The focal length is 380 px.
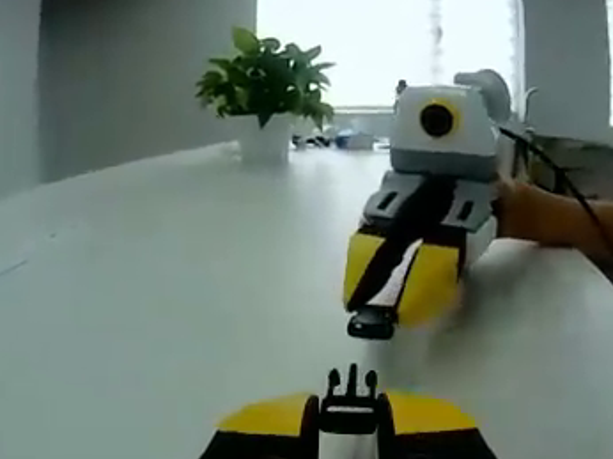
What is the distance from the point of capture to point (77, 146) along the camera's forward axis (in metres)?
2.838

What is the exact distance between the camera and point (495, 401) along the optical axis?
151mm

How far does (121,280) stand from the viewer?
29.0 centimetres

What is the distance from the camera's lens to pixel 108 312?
23.9 cm

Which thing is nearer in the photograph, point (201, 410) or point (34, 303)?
point (201, 410)

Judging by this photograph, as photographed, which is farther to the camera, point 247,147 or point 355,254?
point 247,147

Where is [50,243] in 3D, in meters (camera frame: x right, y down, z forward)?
(-0.312, 0.019, 0.380)

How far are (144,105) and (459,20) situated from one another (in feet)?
7.500

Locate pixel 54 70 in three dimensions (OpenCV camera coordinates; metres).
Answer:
(-2.417, -1.462, 2.715)

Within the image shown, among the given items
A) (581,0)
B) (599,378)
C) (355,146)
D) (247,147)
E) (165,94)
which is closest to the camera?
(599,378)

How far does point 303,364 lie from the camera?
19.2 cm

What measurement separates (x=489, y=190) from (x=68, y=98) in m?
3.583

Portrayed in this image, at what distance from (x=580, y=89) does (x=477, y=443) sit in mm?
2454

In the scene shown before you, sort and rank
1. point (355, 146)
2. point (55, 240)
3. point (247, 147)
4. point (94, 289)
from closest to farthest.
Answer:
point (94, 289)
point (55, 240)
point (247, 147)
point (355, 146)

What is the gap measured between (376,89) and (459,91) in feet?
7.212

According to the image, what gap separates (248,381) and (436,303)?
0.334 feet

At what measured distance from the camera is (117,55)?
2.487 metres

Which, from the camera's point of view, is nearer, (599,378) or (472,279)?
(599,378)

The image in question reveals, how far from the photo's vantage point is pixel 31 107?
2247 mm

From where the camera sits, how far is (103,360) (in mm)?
187

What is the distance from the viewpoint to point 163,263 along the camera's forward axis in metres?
0.326

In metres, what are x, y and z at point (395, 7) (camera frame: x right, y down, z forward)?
(0.546, -1.406, 2.036)

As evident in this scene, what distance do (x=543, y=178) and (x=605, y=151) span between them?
52.3 centimetres
